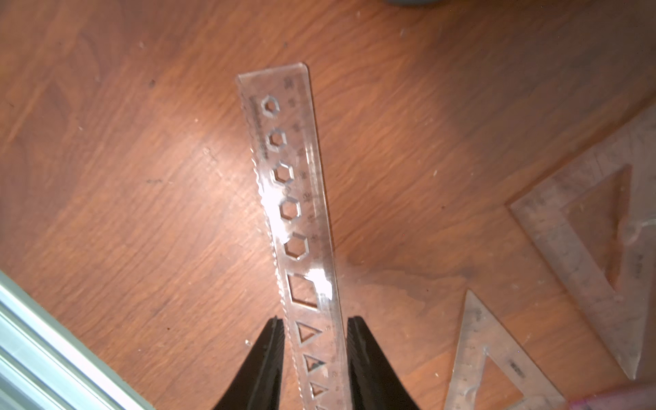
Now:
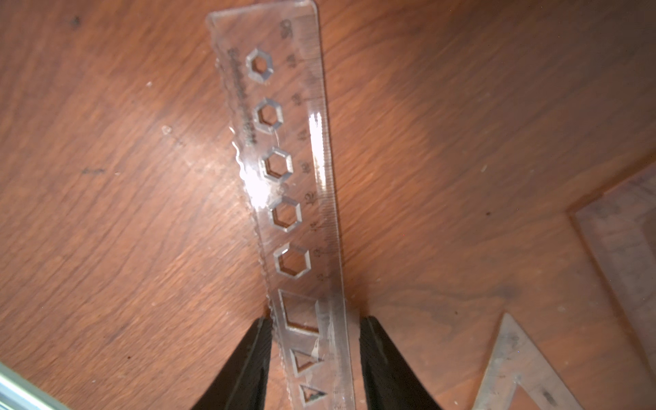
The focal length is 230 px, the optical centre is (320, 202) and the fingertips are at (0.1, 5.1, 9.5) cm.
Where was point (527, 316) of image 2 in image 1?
[486, 293]
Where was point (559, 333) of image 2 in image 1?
[517, 309]
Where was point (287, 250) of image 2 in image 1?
[290, 238]
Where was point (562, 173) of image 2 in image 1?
[496, 174]
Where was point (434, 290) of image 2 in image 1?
[407, 270]
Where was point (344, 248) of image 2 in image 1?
[334, 236]
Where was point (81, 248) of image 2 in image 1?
[140, 238]
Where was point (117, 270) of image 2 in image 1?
[164, 256]
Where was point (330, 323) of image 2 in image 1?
[325, 300]
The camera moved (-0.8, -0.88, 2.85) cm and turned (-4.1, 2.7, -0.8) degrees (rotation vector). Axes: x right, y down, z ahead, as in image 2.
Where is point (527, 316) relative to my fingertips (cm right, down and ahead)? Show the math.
Match in image 1: (486, 293)
Lens distortion: small
With the camera's turn undone = (486, 293) rotated by (4.1, -2.7, 0.8) degrees = (465, 274)
Parallax in x = 465 - 527 = -62 px
Pixels from centre = 465 - 320 = 145 px
Depth = (focal length × move right - pixels from centre × move ahead) / parallax = (230 × (-0.8) - 145 × 2.85) / (-62) = (-184 - 413.25) / (-62) = -597.25 / (-62) = 9.6 cm
Right of the camera ≈ 8.7 cm
Down from the camera ≈ 4.5 cm
Offset = (right, down, depth) - fingertips = (8.7, 4.5, 9.6) - (0.1, 5.1, 9.5) = (8.6, -0.6, 0.1) cm
Between the fingers? no
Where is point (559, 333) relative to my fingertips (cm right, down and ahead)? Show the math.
Match in image 1: (517, 309)
Lens distortion: small
With the camera's turn undone = (517, 309) rotated by (4.1, -2.7, 0.8) degrees = (492, 289)
Parallax in x = 492 - 559 = -67 px
Pixels from centre = 492 - 320 = 172 px
Depth = (focal length × move right - pixels from centre × move ahead) / parallax = (230 × (-0.8) - 172 × 2.85) / (-67) = (-184 - 490.2) / (-67) = -674.2 / (-67) = 10.1 cm
Right of the camera ≈ 10.6 cm
Down from the camera ≈ 5.4 cm
Offset = (right, down, depth) - fingertips = (10.6, 5.4, 10.1) - (0.1, 5.1, 9.5) = (10.5, 0.3, 0.6) cm
Between the fingers? no
